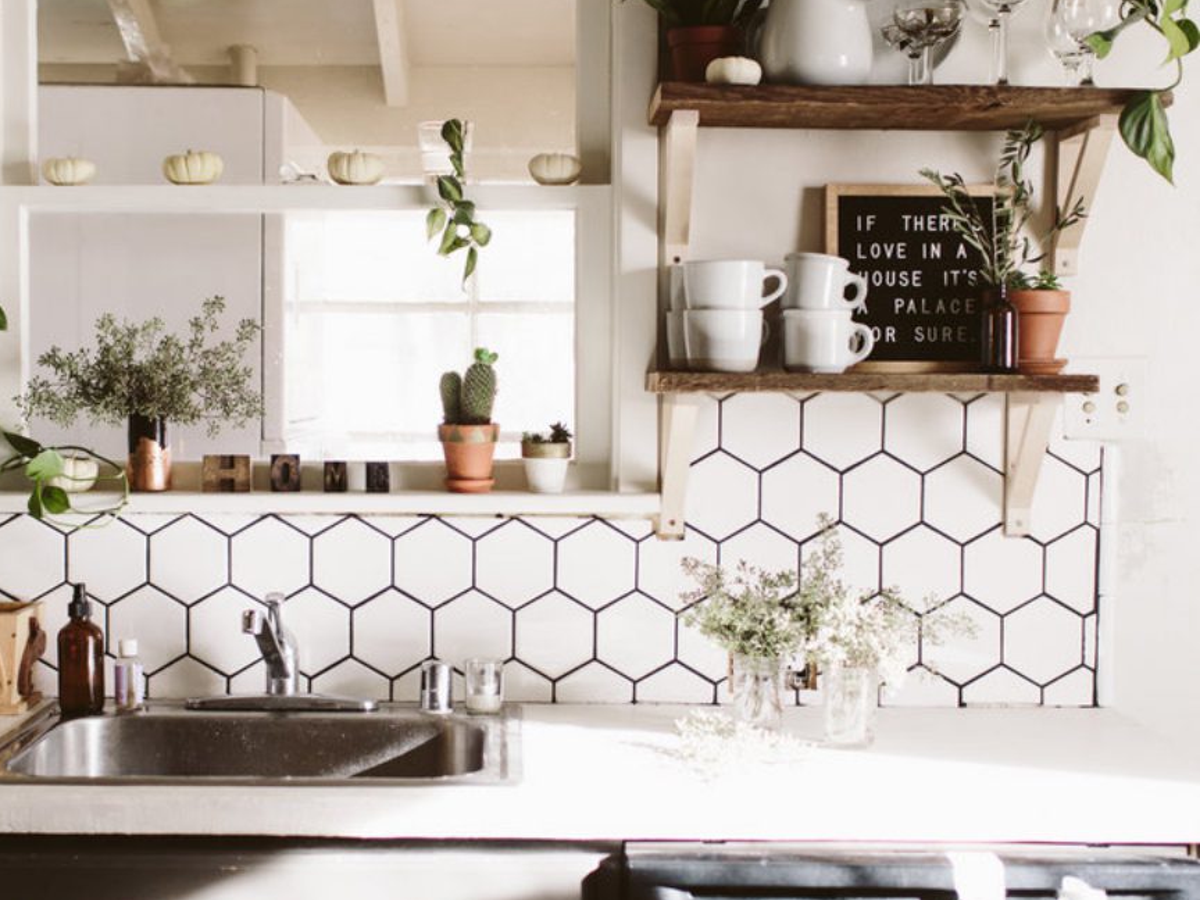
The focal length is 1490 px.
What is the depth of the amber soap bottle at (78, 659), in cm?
220.3
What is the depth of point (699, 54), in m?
2.129
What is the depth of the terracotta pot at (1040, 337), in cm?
215.2
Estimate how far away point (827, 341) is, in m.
2.113
